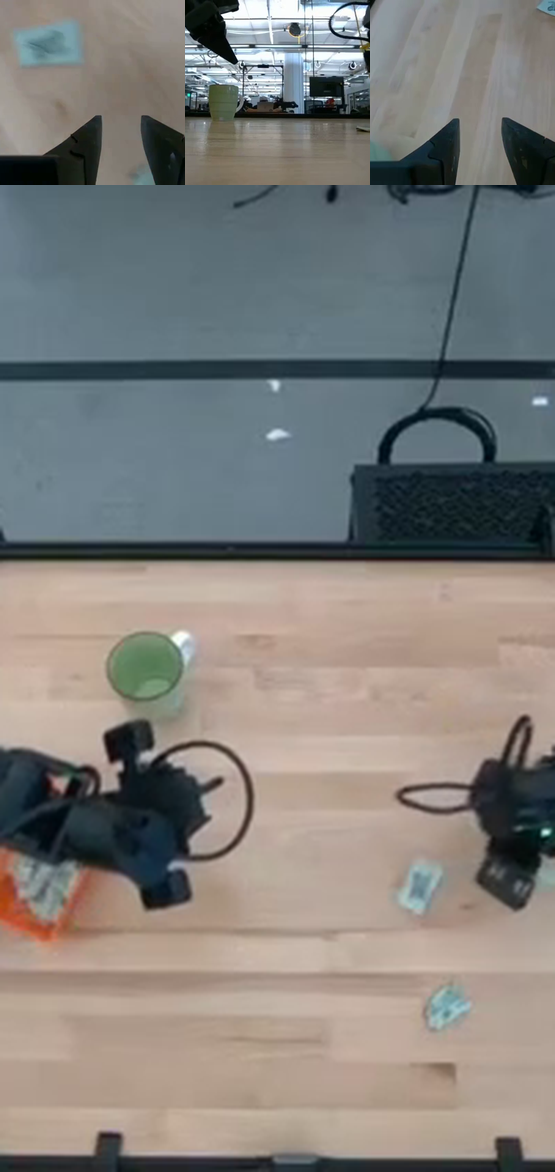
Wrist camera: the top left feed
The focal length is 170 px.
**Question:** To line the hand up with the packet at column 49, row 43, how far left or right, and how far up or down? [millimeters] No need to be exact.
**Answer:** left: 60, up: 45

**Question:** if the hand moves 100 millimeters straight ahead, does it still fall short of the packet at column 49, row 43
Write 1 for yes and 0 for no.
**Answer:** 0

